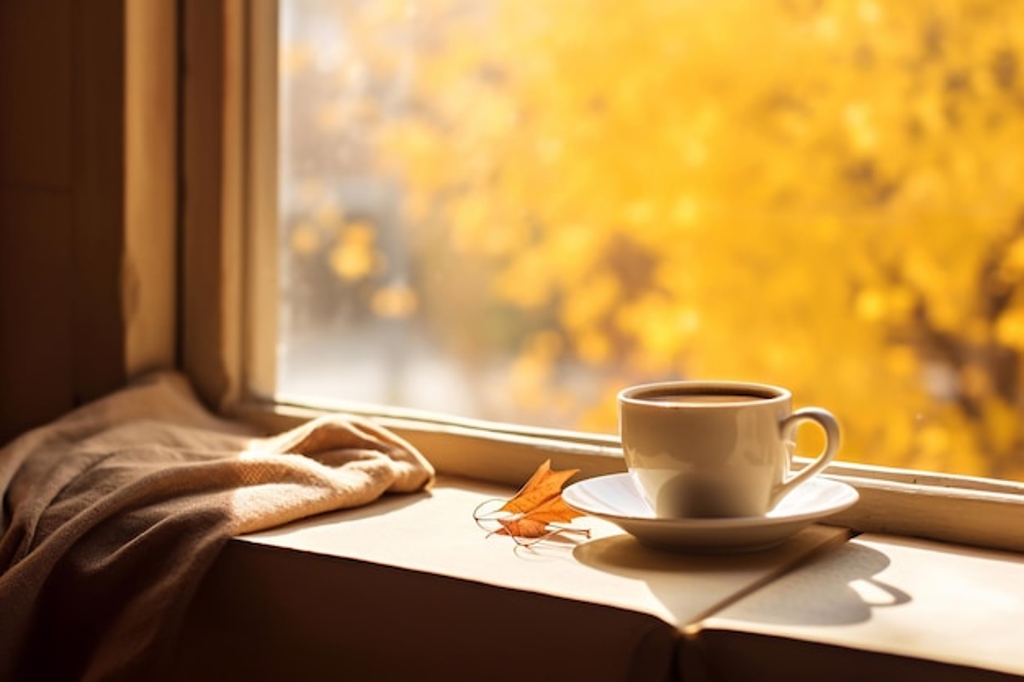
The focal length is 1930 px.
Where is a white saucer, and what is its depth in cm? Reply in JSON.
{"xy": [709, 530], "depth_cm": 96.0}
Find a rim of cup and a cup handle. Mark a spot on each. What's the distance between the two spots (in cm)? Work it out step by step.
Rim of cup: pixel (700, 388), depth ≈ 100.5 cm
Cup handle: pixel (821, 457), depth ≈ 97.3 cm
Offset across the image ≈ 6.7 cm
Depth offset = 100.5 - 97.3 = 3.2 cm
Distance = √(offset across the image² + depth offset²) = √(6.7² + 3.2²) = 7.4 cm
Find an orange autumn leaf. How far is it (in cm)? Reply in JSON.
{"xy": [537, 504], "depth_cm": 105.3}
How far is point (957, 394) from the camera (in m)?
1.37
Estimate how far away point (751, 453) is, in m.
0.95
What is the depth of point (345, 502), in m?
1.10
